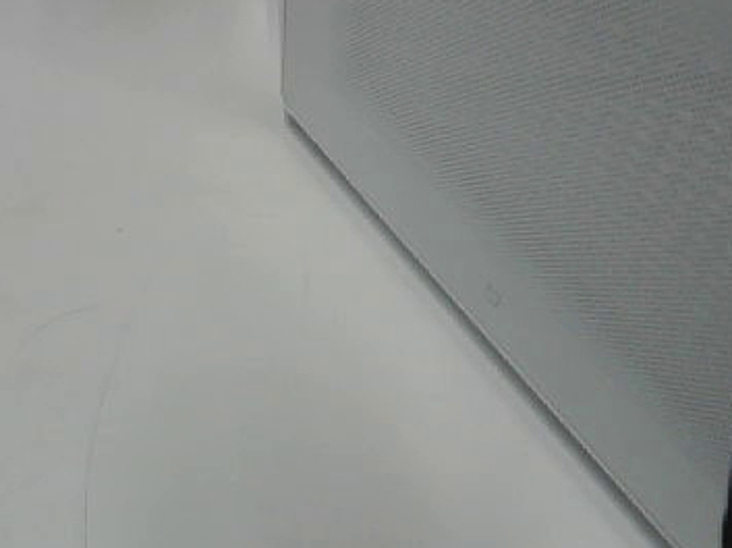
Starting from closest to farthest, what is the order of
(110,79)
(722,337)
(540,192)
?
(722,337) → (540,192) → (110,79)

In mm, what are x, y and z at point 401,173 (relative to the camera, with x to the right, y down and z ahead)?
(16, -46, 470)

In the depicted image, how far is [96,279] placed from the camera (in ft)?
1.533

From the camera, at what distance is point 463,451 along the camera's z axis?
42.2 cm

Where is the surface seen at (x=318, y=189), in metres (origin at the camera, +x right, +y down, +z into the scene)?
(-0.024, -0.043, 0.517)

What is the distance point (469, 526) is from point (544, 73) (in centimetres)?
17.4

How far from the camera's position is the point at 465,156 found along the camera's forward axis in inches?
16.44

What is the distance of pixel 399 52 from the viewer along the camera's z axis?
43.2cm

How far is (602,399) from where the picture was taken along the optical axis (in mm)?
405

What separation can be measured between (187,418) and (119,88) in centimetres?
22.1

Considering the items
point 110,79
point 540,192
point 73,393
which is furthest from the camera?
point 110,79

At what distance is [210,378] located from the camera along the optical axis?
436 mm

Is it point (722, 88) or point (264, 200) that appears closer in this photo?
point (722, 88)

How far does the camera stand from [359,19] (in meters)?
0.448

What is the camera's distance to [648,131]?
325 mm

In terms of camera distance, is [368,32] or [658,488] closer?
[658,488]

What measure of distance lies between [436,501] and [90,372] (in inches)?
6.12

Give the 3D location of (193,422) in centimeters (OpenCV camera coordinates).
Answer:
(-7.1, 6.1, 42.1)

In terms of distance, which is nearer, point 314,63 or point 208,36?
point 314,63

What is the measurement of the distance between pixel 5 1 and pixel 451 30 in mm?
332

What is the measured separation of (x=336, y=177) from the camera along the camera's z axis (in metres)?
0.526

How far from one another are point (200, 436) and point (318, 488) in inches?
2.11
